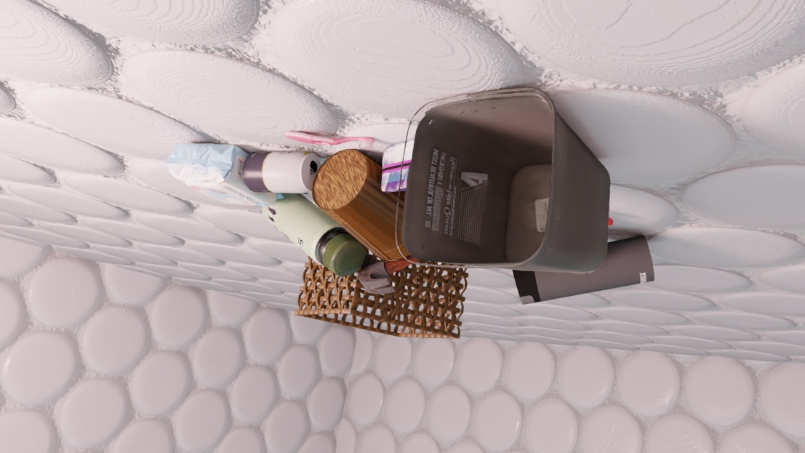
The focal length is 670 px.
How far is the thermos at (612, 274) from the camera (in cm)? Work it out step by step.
Opposite edges: (515, 284), (651, 257)
Real size parallel to the image plane ≈ 24.8 cm
Size in the image = √((651 - 515)² + (284 - 257)²) = 139 px
Distance from the camera = focal length · real size / size in the image = 670 · 24.8 / 139 = 119.5 cm
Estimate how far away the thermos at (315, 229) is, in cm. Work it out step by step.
Opposite edges: (276, 199), (358, 270)
Real size parallel to the image plane ≈ 18.7 cm
Size in the image = √((358 - 276)² + (270 - 199)²) = 108 px
Distance from the camera = focal length · real size / size in the image = 670 · 18.7 / 108 = 116.0 cm
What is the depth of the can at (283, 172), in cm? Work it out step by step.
Opposite edges: (242, 170), (316, 173)
Real size parallel to the image plane ≈ 11.5 cm
Size in the image = √((316 - 242)² + (173 - 170)²) = 74 px
Distance from the camera = focal length · real size / size in the image = 670 · 11.5 / 74 = 104.1 cm
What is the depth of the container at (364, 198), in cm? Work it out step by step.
Opposite edges: (316, 174), (409, 255)
Real size parallel to the image plane ≈ 19.1 cm
Size in the image = √((409 - 316)² + (255 - 174)²) = 123 px
Distance from the camera = focal length · real size / size in the image = 670 · 19.1 / 123 = 104.0 cm
